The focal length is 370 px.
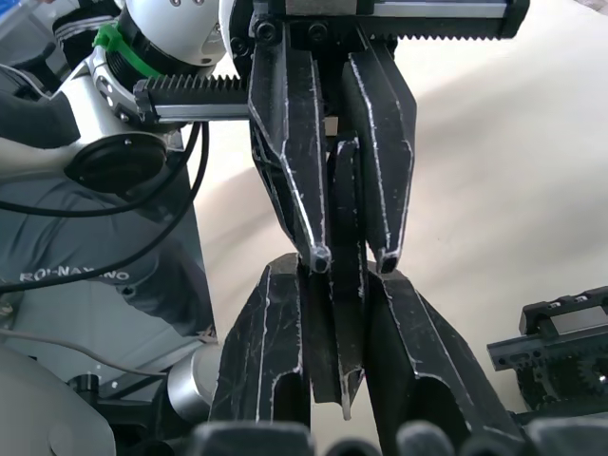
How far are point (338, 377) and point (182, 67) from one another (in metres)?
0.193

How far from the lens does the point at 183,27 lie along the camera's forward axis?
0.186m

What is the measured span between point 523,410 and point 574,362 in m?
0.052

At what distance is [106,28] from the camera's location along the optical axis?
0.202 metres

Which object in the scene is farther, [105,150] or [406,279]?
[105,150]

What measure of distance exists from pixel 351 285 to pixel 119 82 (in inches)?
8.13

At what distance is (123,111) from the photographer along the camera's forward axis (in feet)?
0.746

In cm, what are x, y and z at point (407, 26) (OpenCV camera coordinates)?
(2.6, -5.2, 9.9)

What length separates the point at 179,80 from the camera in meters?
0.127

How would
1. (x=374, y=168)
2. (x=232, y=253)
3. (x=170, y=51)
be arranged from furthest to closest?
(x=232, y=253) → (x=170, y=51) → (x=374, y=168)

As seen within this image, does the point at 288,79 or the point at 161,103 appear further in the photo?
the point at 161,103

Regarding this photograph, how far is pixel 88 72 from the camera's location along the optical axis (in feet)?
0.740

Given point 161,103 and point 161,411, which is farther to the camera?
point 161,411

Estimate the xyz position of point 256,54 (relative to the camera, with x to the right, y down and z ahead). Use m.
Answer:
(-0.013, -0.042, 0.094)

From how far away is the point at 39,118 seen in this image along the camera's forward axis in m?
0.231

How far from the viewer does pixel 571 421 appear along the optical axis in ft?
0.171

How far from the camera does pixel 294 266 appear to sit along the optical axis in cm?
7.9

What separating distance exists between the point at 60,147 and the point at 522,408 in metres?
0.304

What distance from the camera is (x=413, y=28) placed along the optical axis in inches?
3.92

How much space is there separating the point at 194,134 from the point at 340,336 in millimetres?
220

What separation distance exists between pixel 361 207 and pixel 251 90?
38mm

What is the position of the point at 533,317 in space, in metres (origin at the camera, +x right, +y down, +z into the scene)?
(0.094, 0.039, 0.155)

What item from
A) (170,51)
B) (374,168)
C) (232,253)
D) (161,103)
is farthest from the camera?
(232,253)
